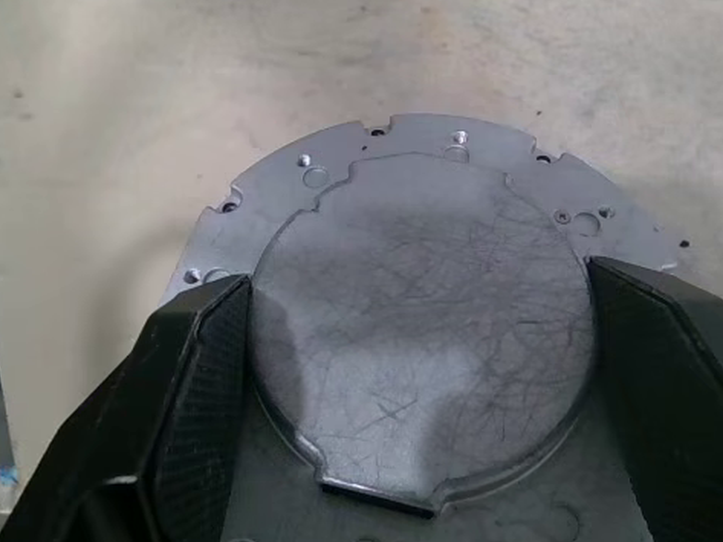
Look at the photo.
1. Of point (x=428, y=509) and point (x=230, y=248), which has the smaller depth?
Point (x=428, y=509)
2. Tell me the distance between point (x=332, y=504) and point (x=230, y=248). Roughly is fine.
Around 2 inches
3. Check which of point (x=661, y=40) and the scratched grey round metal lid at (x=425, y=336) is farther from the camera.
Point (x=661, y=40)
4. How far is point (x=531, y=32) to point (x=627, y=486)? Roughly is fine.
Around 5 inches
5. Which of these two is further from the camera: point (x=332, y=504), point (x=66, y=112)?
Point (x=66, y=112)
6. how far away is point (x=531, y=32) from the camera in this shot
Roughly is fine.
Around 7 inches
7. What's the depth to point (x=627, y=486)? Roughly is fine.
Around 3 inches
